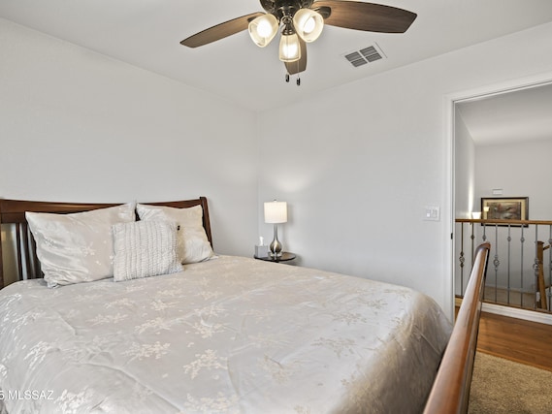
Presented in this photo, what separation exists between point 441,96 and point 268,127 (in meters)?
1.97

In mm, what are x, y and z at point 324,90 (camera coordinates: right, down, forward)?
(525, -1255, 3095)

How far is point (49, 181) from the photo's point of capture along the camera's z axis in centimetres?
211

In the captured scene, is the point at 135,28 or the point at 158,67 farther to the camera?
the point at 158,67

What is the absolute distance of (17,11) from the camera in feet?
6.08

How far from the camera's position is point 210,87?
3038mm

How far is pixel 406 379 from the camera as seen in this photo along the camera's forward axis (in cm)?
96

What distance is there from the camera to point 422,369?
3.51 feet

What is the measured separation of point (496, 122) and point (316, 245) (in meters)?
3.64

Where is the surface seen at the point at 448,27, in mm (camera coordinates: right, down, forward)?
(1198, -1243, 1978)

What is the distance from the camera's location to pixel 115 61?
2.46 m

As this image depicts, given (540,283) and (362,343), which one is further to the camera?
(540,283)

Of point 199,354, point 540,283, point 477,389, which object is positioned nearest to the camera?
point 199,354

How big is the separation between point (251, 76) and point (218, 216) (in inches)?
60.2

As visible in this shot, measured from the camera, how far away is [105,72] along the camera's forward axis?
2.39 meters

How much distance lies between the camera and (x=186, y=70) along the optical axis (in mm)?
2651

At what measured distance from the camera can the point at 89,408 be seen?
72 centimetres

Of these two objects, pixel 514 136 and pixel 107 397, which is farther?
pixel 514 136

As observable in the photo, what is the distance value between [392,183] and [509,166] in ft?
16.8

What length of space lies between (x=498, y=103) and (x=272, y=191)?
3.01 m

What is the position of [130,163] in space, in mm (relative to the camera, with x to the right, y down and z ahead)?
(-1278, -384, 2548)

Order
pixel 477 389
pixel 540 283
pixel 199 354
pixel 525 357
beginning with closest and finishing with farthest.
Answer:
pixel 199 354, pixel 477 389, pixel 525 357, pixel 540 283

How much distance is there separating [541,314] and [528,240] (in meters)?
3.48
